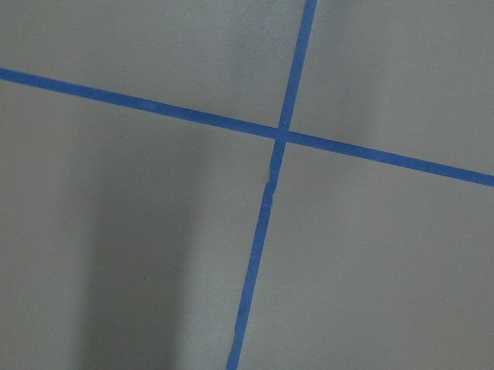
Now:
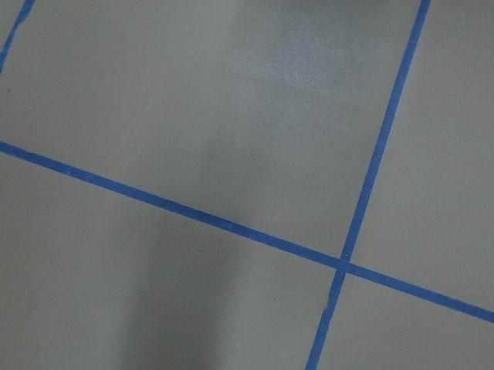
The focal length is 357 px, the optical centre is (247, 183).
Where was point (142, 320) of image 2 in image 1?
[72, 218]
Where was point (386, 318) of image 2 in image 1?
[333, 185]
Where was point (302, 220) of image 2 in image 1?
[233, 90]
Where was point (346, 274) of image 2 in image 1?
[286, 143]
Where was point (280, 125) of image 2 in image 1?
out of view
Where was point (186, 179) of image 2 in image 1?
[95, 59]
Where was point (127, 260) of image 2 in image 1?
[45, 158]
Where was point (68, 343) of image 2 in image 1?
out of view
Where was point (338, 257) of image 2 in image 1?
[276, 126]
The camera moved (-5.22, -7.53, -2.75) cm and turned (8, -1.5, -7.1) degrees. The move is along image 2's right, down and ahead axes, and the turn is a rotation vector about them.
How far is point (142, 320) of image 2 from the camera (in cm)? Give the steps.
Match in image 1: (72, 218)
Lens distortion: small
Corrected for the turn = (72, 218) rotated by (-8, 1.5, 7.1) degrees = (74, 247)
Parallax in y = 247 - 320 = -73 px
Pixels from centre = 247 - 183 = 64 px
Depth = (focal length * move down - pixels from centre * move ahead) / parallax = (357 * (-7.53) - 64 * (-2.75)) / (-73) = (-2688.21 - (-176)) / (-73) = -2512.21 / (-73) = 34.4 cm
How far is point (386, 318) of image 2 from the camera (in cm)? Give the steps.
Match in image 1: (333, 185)
Lens distortion: small
Corrected for the turn = (333, 185) rotated by (-8, 1.5, 7.1) degrees = (340, 247)
Parallax in y = 247 - 318 = -71 px
Pixels from centre = 247 - 183 = 64 px
Depth = (focal length * move down - pixels from centre * move ahead) / parallax = (357 * (-7.53) - 64 * (-2.75)) / (-71) = (-2688.21 - (-176)) / (-71) = -2512.21 / (-71) = 35.4 cm
